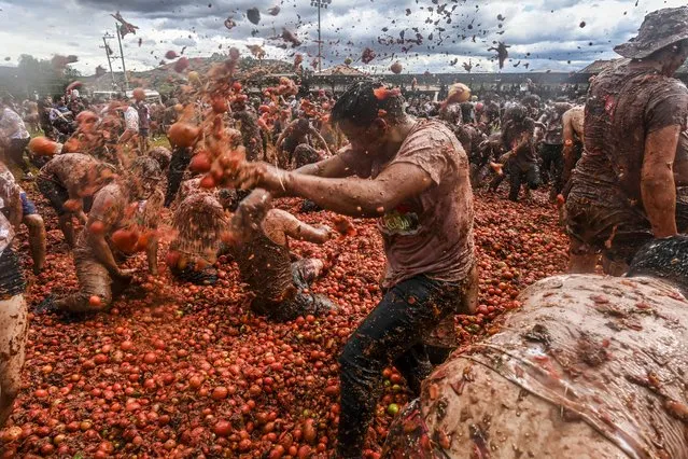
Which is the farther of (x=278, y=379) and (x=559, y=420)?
(x=278, y=379)

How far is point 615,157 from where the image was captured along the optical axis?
10.5 feet

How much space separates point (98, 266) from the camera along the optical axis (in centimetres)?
455

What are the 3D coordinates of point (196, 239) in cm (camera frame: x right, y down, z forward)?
(-193, 13, 539)

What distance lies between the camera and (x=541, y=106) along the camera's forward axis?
1792cm

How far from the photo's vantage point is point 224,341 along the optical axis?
4.25 metres

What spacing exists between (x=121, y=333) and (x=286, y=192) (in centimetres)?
332

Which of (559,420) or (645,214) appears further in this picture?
(645,214)

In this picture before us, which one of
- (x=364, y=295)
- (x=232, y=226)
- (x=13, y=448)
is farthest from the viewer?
(x=364, y=295)

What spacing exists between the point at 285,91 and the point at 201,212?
205 inches

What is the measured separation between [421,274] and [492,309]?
2.44m

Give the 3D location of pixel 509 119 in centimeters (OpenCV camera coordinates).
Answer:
(390, -260, 972)

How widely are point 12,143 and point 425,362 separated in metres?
11.1

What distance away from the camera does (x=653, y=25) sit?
2.94 meters

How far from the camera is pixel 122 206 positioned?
4.44 m

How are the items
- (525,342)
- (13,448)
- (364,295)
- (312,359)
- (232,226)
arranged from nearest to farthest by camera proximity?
(525,342) < (232,226) < (13,448) < (312,359) < (364,295)

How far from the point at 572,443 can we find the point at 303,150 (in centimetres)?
875

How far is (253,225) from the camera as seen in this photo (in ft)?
6.90

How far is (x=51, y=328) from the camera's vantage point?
14.3ft

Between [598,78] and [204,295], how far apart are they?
4650mm

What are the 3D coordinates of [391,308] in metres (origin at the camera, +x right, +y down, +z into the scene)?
(0.28, 0.46, 2.40)

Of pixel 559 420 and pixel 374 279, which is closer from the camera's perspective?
pixel 559 420

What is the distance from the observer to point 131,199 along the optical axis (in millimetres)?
4652
